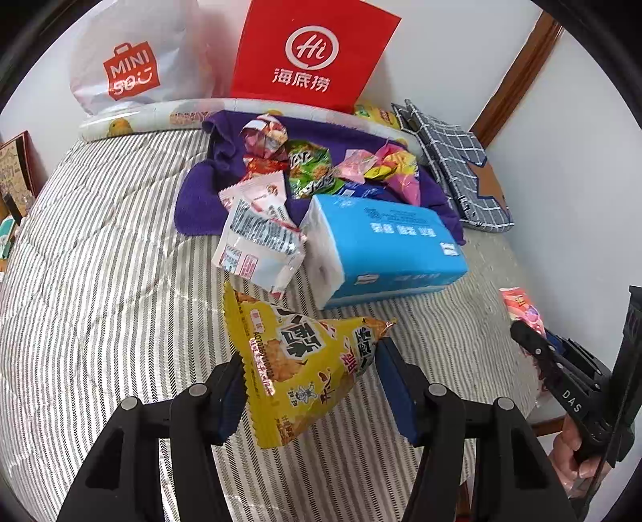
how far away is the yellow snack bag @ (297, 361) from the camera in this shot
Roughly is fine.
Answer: 9 cm from the camera.
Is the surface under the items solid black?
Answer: No, it's a light fabric with thin dark stripes.
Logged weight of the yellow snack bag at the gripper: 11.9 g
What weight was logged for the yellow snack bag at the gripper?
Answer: 11.9 g
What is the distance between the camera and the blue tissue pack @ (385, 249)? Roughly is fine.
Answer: About 19 cm.
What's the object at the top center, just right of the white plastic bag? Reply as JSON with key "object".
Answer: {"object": "red paper bag"}
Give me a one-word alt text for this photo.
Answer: Snacks
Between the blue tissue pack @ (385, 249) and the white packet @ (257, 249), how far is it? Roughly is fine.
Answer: I'd say 10 cm.
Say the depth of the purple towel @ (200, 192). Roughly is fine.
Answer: Depth: 19 cm.
